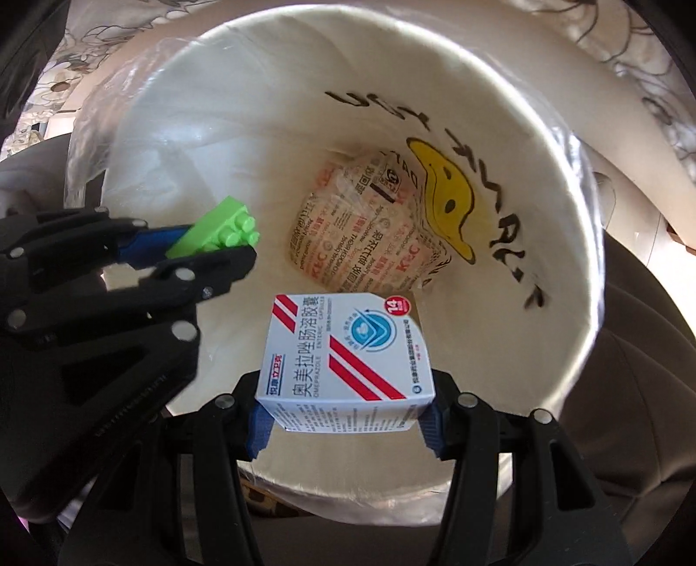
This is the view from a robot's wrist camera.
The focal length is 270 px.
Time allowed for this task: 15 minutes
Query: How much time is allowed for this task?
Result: 15 minutes
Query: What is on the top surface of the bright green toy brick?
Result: Raised round studs
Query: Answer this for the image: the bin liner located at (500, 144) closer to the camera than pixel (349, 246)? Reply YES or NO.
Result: YES
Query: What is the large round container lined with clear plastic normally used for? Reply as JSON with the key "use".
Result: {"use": "holding rubbish"}
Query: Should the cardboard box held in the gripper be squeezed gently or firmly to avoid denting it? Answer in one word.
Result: Gently
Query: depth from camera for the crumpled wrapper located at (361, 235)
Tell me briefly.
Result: The crumpled wrapper located at (361, 235) sits 0.351 m from the camera.
